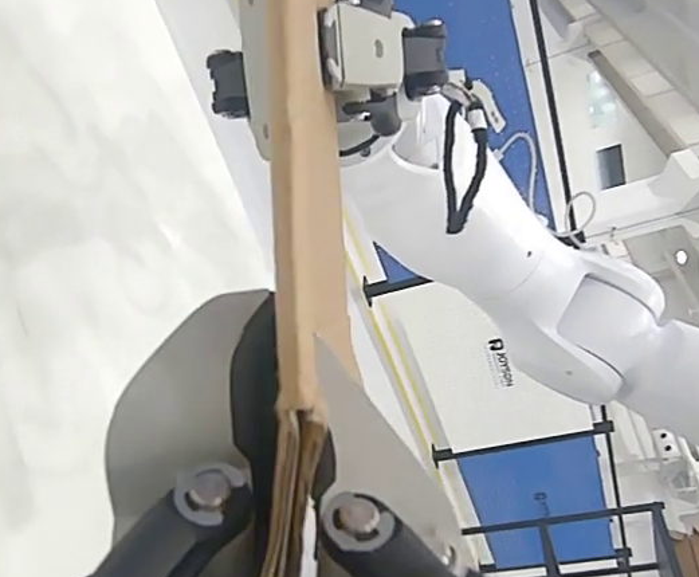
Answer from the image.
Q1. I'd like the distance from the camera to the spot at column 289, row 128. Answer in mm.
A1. about 106 mm

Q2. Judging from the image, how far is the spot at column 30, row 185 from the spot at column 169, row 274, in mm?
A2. about 144 mm

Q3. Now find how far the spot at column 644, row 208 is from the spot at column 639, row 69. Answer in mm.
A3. about 1465 mm

